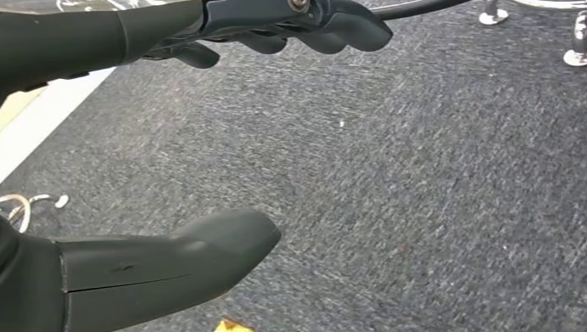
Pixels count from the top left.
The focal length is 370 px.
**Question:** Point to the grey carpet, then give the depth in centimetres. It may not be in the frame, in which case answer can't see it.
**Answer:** (x=438, y=209), 69 centimetres

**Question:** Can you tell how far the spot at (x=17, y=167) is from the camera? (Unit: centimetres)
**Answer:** ~132 centimetres

